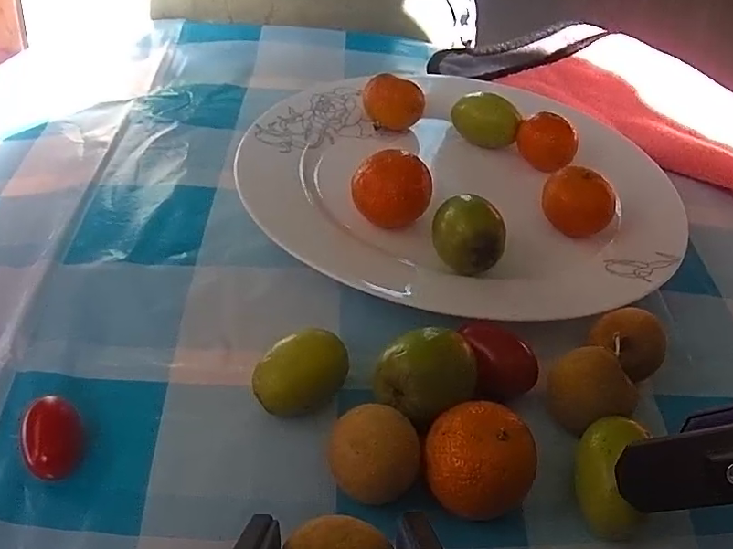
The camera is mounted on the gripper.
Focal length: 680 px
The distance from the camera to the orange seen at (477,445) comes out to 7in.
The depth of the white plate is 12in.
